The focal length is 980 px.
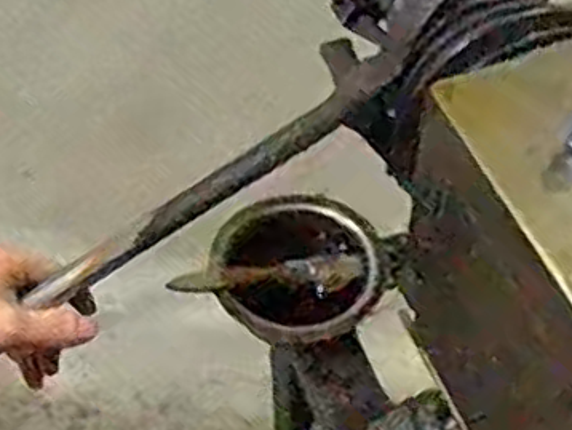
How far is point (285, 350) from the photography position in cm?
75.1

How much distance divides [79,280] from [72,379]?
1007 millimetres

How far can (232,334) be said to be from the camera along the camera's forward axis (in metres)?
1.536

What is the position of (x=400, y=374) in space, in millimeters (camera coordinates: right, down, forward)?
(88, 123, 747)

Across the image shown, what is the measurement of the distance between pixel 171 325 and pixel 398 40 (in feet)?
3.194

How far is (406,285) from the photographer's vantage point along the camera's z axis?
0.650 meters

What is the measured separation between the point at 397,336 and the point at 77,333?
281 mm

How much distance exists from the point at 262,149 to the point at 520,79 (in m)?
0.169

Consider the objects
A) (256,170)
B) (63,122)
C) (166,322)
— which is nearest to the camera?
(256,170)

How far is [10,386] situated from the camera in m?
1.540

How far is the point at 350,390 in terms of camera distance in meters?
0.753

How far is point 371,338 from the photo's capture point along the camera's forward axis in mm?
744

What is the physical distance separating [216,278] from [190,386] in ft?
2.707

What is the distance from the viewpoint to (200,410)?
153.6 cm

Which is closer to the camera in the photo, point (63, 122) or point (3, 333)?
point (3, 333)

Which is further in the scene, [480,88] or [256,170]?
[256,170]

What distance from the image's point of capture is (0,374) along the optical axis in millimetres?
1546

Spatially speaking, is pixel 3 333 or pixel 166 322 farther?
pixel 166 322

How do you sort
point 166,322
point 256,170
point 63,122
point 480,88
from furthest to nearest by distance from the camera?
1. point 166,322
2. point 63,122
3. point 256,170
4. point 480,88

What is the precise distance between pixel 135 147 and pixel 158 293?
80.3cm

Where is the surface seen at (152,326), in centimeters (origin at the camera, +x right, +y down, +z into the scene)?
(-21.1, 17.7, 153.1)

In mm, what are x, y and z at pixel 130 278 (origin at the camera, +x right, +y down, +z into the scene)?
(-239, 98, 1491)

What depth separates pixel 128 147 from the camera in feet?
2.369
